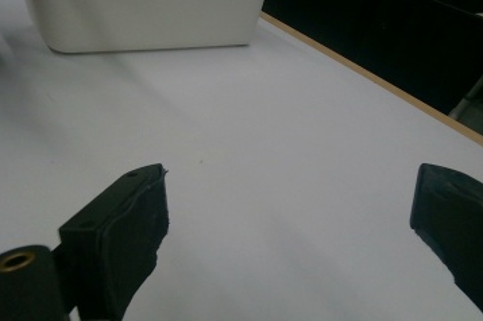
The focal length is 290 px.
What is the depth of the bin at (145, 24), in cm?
34.3
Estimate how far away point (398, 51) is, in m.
1.572
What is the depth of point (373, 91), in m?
0.440
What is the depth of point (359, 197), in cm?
24.8
